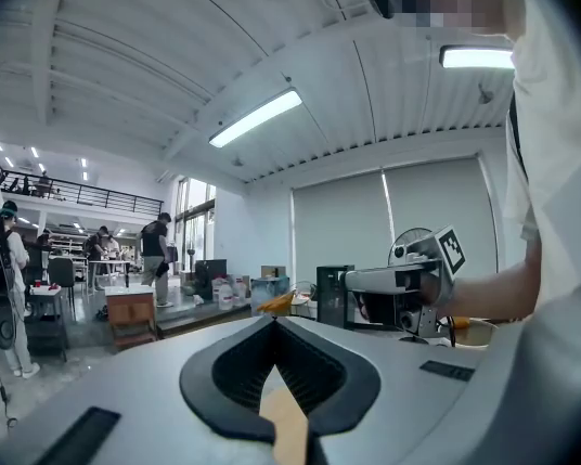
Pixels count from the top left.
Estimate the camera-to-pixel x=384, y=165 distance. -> approx. 2.54 m
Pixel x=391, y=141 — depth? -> approx. 2.40 m
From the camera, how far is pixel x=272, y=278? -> approx. 2.95 m
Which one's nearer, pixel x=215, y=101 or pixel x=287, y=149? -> pixel x=215, y=101
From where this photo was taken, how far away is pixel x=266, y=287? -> approx. 2.76 m
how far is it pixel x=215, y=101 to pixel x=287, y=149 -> approx. 1.50 m
